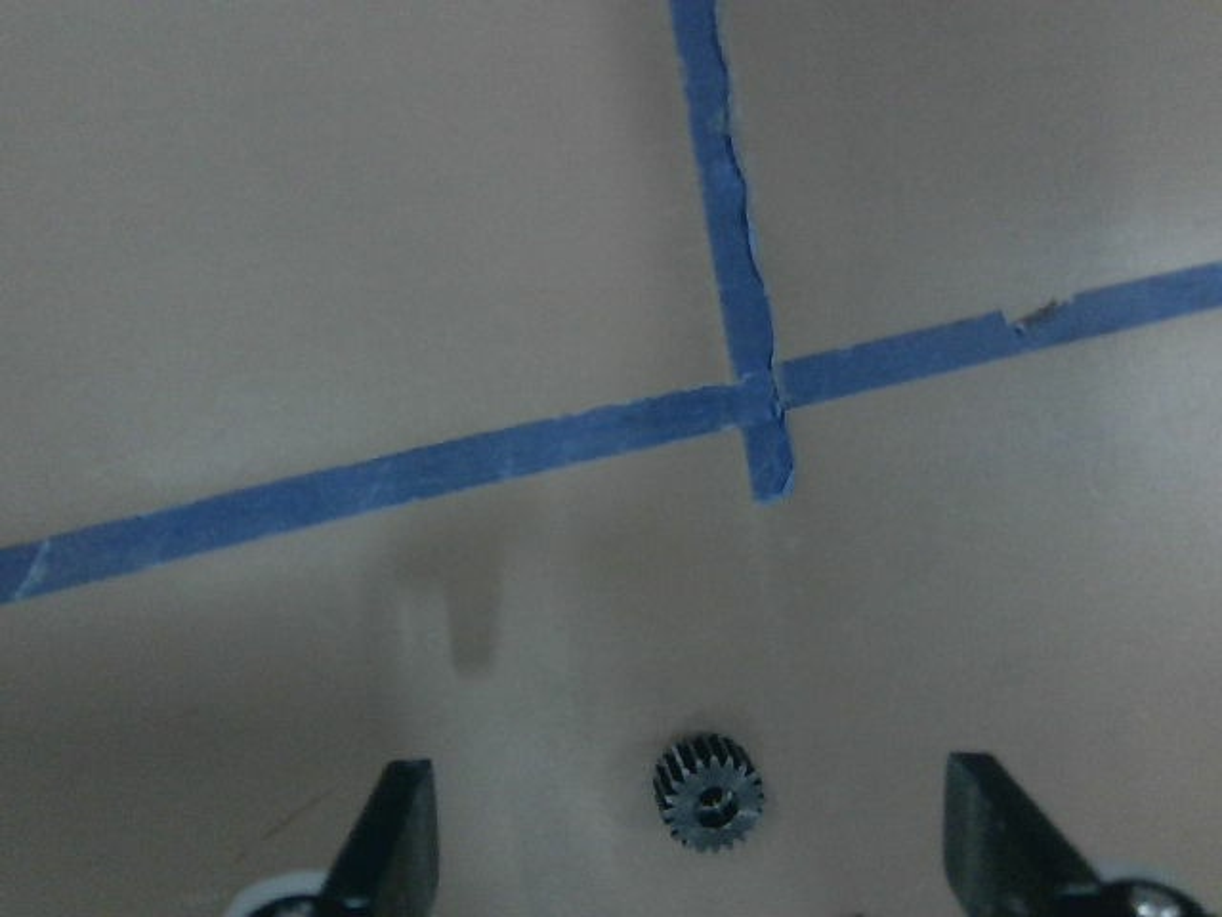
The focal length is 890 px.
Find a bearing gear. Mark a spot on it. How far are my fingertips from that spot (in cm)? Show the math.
Where the fingertips would meet: pixel (684, 779), depth ≈ 16.0 cm
Bearing gear: pixel (707, 782), depth ≈ 18.3 cm
Ahead = object depth − fingertip depth = 18.3 − 16.0 = 2.3 cm
Right of the fingertips ≈ 0.6 cm
Down from the fingertips ≈ 0.9 cm
Distance = √(ahead² + right² + down²) = √(2.3² + 0.6² + 0.9²) = 2.5 cm
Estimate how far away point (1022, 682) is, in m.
0.20
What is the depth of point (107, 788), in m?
0.17
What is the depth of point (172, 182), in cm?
15.5
